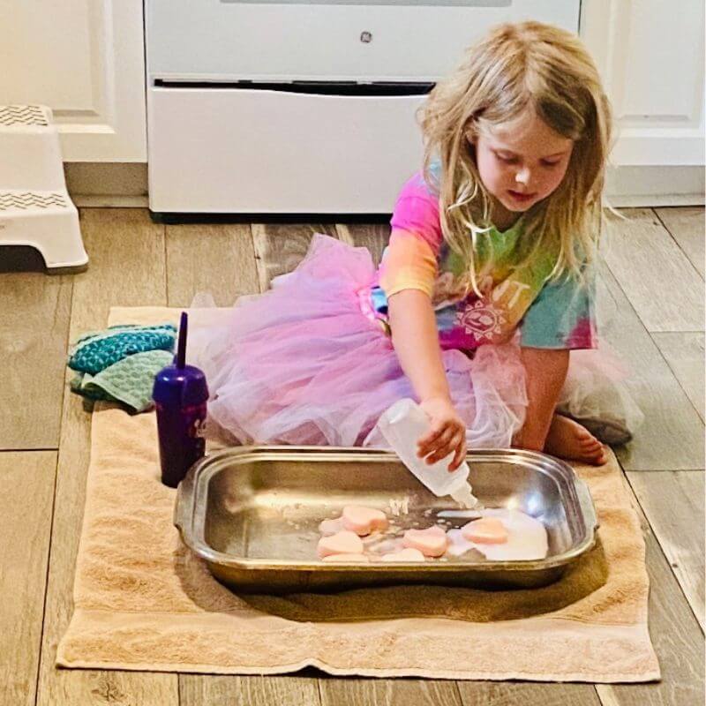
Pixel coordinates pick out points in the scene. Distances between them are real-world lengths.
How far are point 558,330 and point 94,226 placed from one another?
1.08m

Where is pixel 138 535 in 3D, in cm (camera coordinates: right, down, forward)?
(-25, 21, 151)

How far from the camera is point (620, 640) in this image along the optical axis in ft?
4.48

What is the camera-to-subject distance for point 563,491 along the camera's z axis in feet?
4.99

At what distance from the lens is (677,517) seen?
1.61 metres

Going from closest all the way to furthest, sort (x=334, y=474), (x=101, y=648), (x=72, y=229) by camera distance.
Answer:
(x=101, y=648) < (x=334, y=474) < (x=72, y=229)

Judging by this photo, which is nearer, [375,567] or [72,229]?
[375,567]

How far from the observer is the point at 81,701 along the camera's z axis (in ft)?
4.13

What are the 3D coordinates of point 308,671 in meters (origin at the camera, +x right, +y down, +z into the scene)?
(-0.05, 0.32, 1.31)

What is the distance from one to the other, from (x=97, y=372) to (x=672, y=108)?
4.13 feet

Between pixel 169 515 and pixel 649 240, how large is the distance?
1.25 metres

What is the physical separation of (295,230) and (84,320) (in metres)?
0.54

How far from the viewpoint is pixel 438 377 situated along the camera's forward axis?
5.01 ft

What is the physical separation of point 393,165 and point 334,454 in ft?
3.14

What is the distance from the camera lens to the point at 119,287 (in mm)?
2166

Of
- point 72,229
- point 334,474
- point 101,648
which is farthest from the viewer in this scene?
point 72,229

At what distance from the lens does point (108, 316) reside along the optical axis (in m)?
2.05

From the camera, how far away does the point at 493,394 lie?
5.39 feet

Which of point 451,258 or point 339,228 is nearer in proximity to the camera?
point 451,258

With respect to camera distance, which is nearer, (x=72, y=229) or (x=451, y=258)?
(x=451, y=258)

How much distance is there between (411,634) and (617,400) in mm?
573

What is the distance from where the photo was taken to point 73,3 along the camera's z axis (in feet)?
7.43

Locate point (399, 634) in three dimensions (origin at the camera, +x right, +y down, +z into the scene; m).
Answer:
(0.05, 0.29, 1.34)
